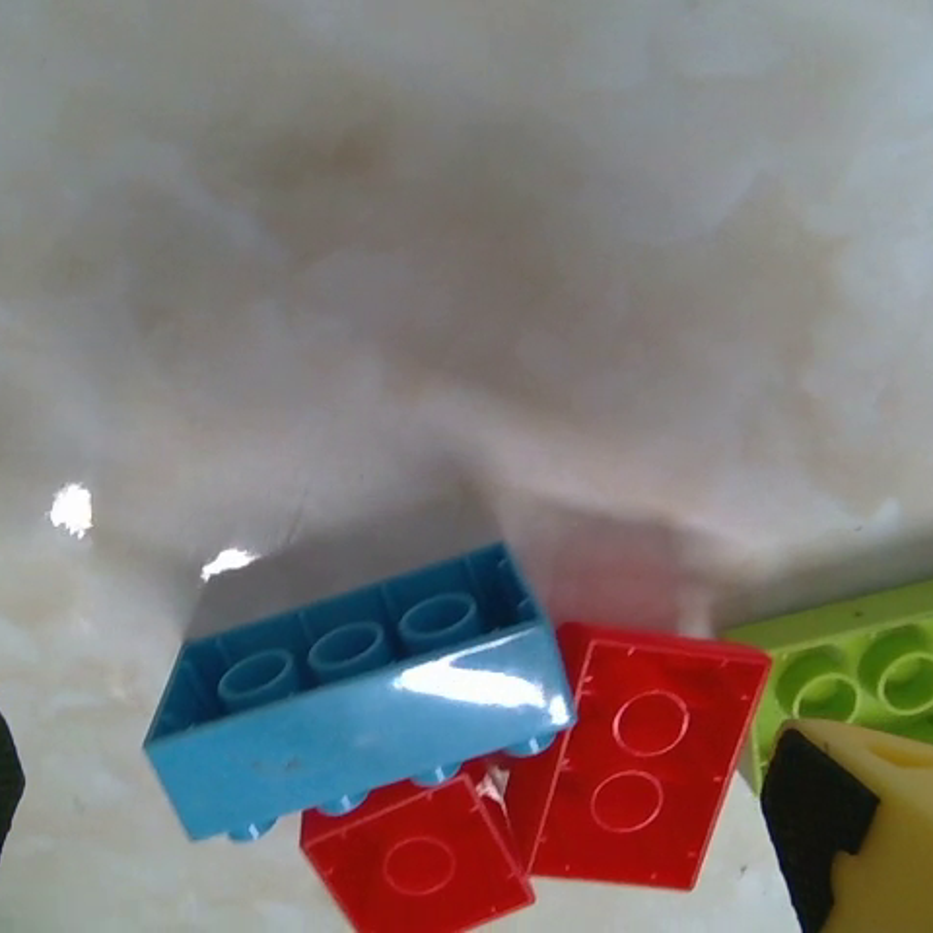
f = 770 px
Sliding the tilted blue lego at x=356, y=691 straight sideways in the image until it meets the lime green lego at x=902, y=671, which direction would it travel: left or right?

Right.

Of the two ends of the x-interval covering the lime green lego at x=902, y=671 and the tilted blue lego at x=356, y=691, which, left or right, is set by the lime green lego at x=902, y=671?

Right.

